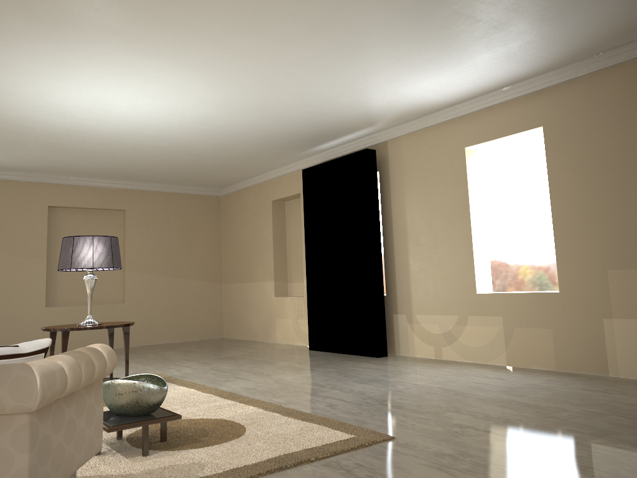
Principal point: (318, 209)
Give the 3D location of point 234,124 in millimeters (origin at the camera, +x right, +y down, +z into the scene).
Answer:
(-840, -850, 5492)

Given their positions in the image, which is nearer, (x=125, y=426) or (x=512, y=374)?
(x=125, y=426)

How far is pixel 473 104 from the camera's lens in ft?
16.4

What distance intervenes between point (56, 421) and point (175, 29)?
8.30 feet

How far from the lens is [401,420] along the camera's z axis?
2958 mm

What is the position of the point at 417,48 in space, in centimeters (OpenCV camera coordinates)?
(70, -114, 389)

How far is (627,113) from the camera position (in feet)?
13.0

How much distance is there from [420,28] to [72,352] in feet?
9.33

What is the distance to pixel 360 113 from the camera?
17.4 feet

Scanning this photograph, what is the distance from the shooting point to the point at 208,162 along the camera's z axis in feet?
23.3

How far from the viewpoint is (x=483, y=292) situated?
4.97m

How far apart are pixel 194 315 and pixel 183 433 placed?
224 inches

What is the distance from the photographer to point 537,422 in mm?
2803

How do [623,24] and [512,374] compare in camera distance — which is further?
[512,374]

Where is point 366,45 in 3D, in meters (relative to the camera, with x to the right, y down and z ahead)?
(0.33, -1.13, 3.80)

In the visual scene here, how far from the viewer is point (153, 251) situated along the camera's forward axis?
8120 mm

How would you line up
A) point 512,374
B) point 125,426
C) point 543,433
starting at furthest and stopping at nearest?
point 512,374 → point 543,433 → point 125,426

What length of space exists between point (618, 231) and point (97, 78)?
4.02 m

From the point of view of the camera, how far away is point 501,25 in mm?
3598

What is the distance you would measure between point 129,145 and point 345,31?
3.45 m

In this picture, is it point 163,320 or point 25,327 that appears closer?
point 25,327

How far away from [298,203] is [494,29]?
4.35 metres

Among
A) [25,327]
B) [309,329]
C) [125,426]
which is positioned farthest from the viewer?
[25,327]
